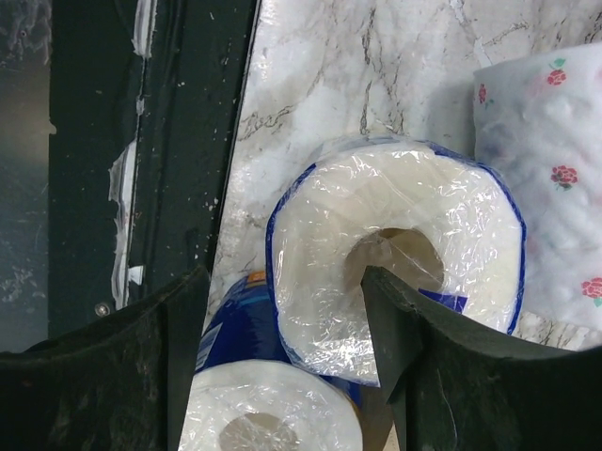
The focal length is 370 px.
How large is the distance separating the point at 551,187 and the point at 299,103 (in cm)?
14.8

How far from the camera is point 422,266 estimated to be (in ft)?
0.47

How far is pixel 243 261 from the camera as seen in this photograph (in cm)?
27.1

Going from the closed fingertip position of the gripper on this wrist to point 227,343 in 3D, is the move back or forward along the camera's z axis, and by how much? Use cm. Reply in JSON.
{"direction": "forward", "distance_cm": 4.4}

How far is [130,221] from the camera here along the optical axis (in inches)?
10.52

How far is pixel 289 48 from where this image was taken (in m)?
0.23

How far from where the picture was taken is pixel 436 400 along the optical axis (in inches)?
2.90

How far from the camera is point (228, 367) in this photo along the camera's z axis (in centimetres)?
17.3

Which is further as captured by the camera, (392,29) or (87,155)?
(87,155)

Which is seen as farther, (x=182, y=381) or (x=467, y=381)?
(x=182, y=381)

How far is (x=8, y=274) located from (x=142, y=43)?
0.21m

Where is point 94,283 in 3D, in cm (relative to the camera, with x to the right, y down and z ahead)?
(-16.1, 4.3, 28.4)

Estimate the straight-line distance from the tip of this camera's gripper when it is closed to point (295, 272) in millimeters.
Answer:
5

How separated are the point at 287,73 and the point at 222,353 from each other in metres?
0.17

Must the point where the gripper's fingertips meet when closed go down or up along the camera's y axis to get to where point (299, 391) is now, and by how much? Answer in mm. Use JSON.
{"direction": "down", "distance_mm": 59}

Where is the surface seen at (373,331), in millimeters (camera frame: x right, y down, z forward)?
(25, 37, 131)

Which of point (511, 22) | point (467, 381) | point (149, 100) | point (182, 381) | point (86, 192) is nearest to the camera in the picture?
point (467, 381)

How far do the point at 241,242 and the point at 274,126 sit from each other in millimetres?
85

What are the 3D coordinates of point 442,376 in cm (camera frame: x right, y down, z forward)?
(2.7, 2.9, 7.1)

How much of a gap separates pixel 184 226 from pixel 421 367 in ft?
0.72

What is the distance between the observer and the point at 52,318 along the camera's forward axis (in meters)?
0.30

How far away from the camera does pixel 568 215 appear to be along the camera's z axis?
0.15m

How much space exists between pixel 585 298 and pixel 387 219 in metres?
0.09

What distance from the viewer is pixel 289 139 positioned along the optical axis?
0.24m

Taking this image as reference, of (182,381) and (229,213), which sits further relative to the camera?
(229,213)

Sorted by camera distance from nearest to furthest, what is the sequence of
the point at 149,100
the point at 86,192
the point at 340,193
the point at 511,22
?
the point at 340,193, the point at 511,22, the point at 149,100, the point at 86,192

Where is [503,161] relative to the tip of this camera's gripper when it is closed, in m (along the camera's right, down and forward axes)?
(0.099, -0.049, 0.019)
